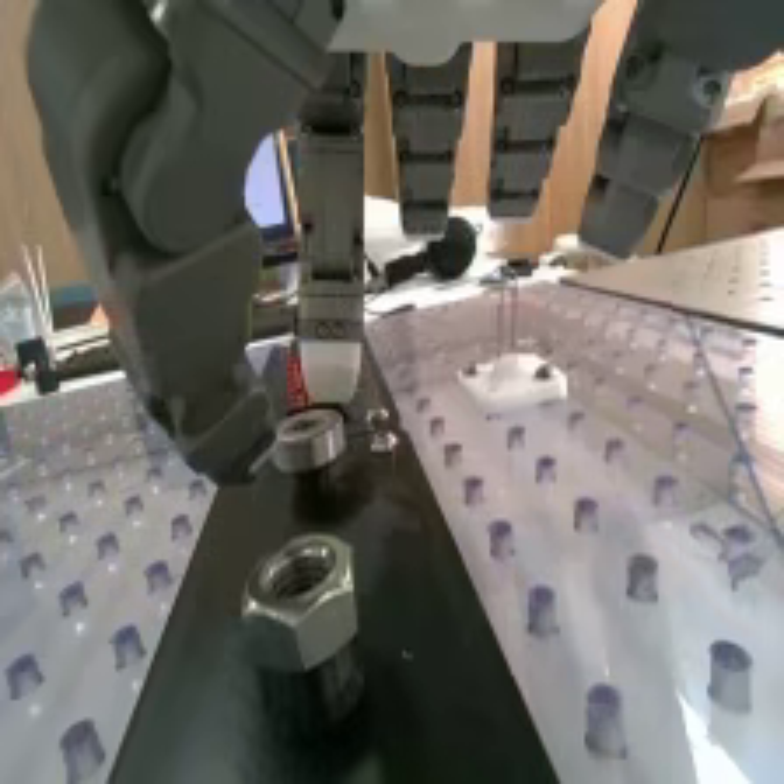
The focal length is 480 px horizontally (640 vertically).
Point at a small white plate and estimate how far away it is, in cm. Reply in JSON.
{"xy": [502, 383], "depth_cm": 20.5}
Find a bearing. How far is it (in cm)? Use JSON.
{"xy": [313, 442], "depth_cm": 14.1}
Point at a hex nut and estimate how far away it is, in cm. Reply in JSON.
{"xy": [302, 631], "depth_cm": 7.5}
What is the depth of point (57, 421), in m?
0.31
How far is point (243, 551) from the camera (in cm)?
12.9
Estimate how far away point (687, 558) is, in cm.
11.0
